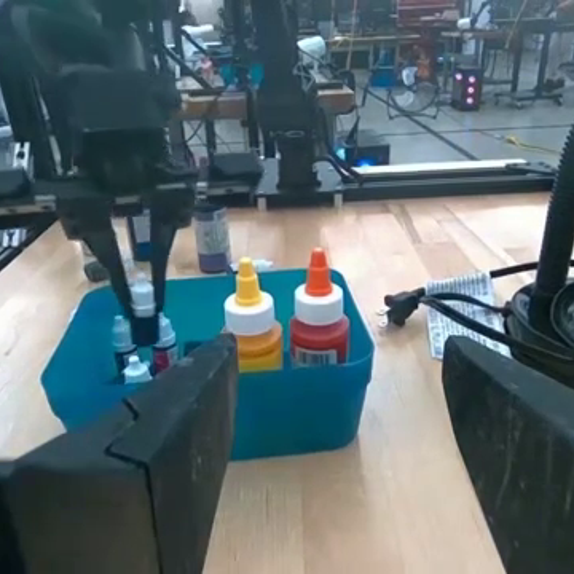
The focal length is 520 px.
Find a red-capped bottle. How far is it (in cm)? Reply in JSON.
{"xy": [319, 324], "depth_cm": 27.6}
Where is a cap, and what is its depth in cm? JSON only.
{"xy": [249, 308], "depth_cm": 27.1}
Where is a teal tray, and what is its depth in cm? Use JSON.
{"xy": [298, 404], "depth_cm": 27.9}
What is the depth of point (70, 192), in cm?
30.7
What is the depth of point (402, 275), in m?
0.52
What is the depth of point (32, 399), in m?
0.37
